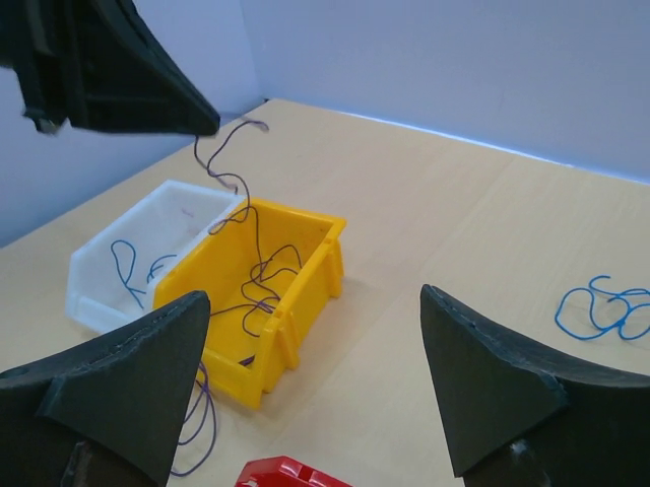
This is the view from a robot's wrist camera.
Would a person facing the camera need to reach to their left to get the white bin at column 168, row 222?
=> no
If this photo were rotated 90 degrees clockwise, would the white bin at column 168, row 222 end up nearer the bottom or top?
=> top
